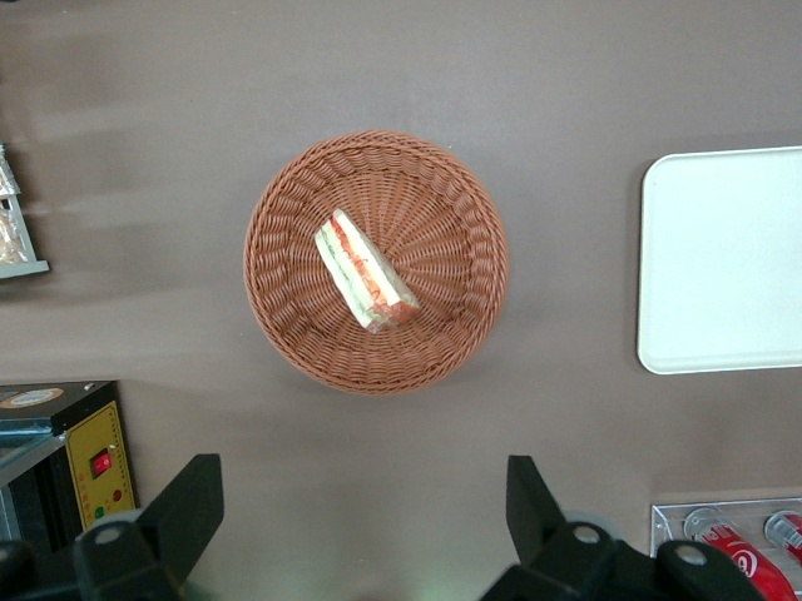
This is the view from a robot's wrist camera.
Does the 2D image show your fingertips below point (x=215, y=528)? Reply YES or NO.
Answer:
NO
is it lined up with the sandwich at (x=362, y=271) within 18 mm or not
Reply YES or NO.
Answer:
NO
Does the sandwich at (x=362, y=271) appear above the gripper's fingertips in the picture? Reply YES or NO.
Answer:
YES
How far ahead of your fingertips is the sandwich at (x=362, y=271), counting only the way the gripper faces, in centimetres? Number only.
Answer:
34.1
